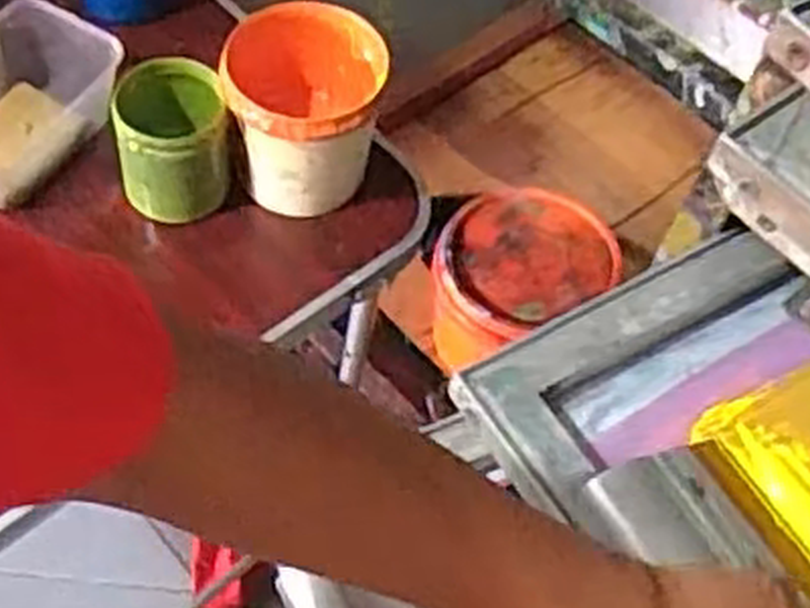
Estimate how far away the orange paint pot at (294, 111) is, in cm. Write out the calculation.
Opposite edges: (304, 1), (304, 220)
Real size ~ 17.7 cm
Size in pixels = 220 - 1 = 219 px
Focal length ~ 1150 px
Depth = focal length * real size / size in pixels = 1150 * 17.7 / 219 = 92.9 cm
